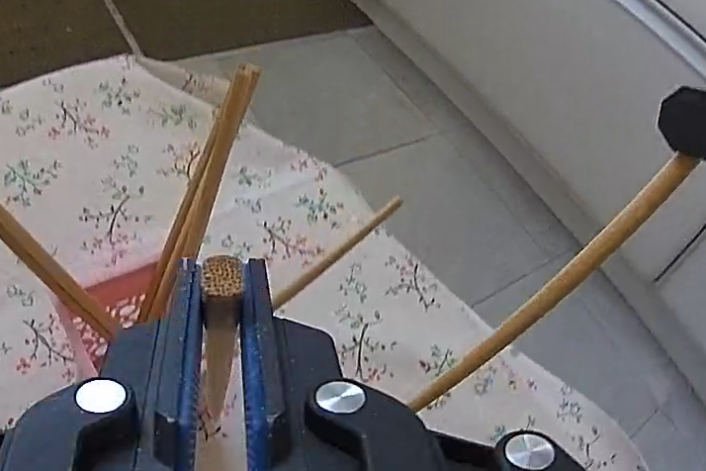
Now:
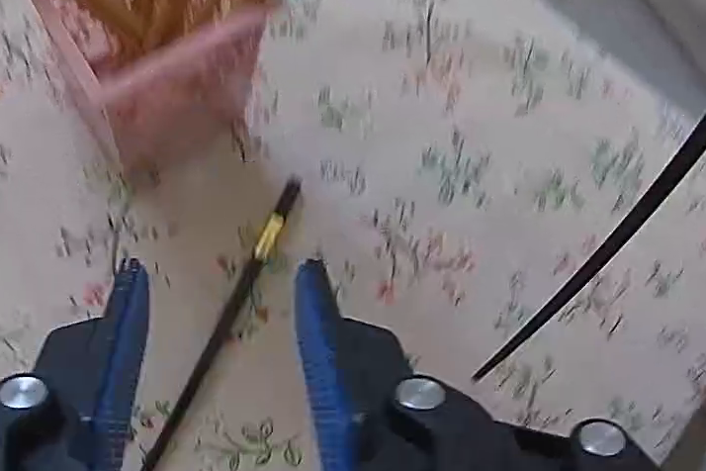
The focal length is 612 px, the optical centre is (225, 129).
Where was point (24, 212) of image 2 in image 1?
hidden
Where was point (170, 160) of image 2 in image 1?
hidden
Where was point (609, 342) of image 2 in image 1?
out of view
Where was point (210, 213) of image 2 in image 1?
out of view
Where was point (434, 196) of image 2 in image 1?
out of view
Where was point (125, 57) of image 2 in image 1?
hidden
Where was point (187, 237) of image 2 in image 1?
out of view
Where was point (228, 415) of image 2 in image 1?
out of view
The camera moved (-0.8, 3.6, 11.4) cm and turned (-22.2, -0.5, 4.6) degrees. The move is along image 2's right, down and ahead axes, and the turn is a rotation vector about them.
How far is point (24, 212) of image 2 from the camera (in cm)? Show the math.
Same point in image 1: hidden, so can't triangulate
Depth: about 27.7 cm
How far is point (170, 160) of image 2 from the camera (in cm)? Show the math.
Same point in image 1: hidden, so can't triangulate
Depth: about 29.4 cm
